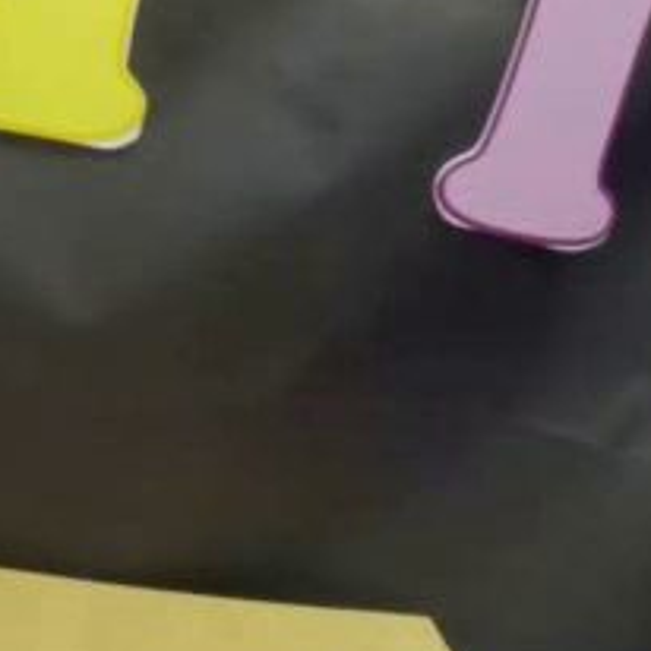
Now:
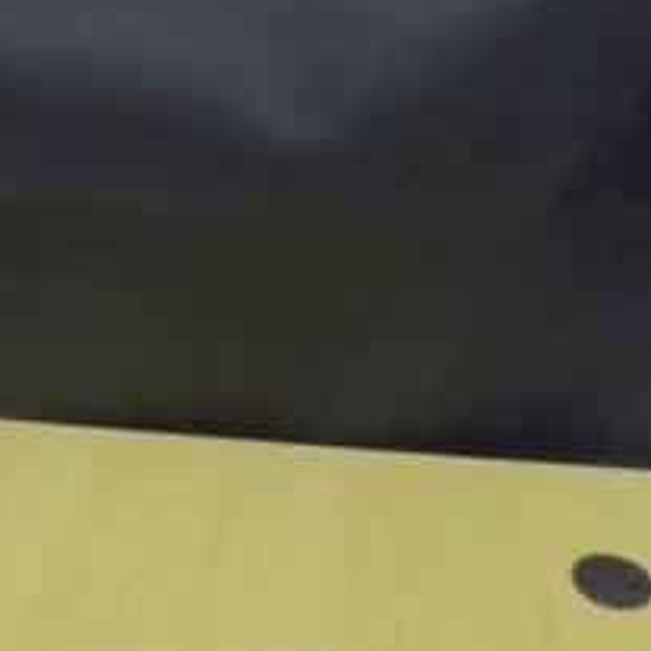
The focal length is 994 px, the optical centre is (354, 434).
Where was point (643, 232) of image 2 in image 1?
[370, 407]
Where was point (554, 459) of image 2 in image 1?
[275, 599]
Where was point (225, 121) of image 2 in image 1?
[16, 288]
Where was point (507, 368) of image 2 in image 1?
[240, 516]
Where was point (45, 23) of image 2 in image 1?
out of view
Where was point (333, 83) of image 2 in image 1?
[115, 264]
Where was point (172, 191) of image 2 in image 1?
out of view
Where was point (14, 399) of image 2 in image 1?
out of view
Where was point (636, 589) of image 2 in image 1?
out of view
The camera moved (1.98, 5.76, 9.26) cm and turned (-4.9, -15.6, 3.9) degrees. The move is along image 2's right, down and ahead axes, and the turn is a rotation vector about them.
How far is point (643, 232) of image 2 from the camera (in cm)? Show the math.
Match in image 1: (370, 407)
Lens distortion: too large to triangulate
Depth: about 62.5 cm
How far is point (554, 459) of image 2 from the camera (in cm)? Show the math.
Match in image 1: (275, 599)
Lens distortion: too large to triangulate
Depth: about 72.8 cm
